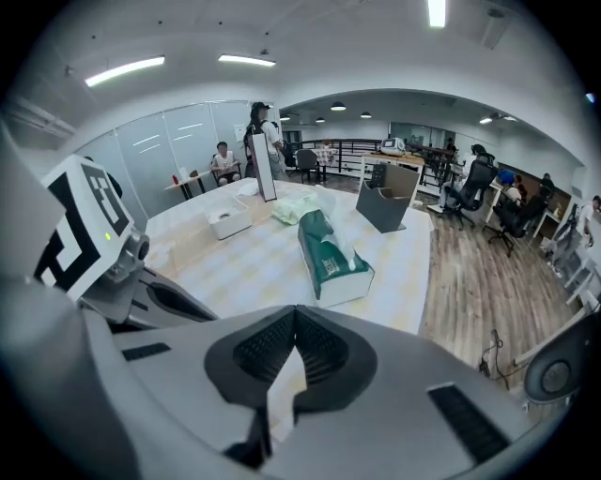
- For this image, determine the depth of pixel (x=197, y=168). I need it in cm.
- 277.3 cm
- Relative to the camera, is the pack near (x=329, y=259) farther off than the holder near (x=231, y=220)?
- No
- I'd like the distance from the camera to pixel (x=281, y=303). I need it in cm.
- 22.7 cm
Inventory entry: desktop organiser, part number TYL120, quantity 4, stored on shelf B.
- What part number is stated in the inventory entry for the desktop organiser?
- TYL120
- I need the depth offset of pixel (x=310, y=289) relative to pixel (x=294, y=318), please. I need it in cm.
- 14.6 cm
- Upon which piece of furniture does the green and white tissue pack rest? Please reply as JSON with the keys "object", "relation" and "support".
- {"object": "green and white tissue pack", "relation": "on", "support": "table"}
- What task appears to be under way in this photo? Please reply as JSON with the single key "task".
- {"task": "handling a pale piece of material, possibly a tissue, with the gripper at a table"}
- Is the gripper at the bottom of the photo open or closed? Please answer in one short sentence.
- The gripper appears to be closed, with its fingertips together and a pale piece of material by them.
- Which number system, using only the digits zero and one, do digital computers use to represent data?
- The binary system
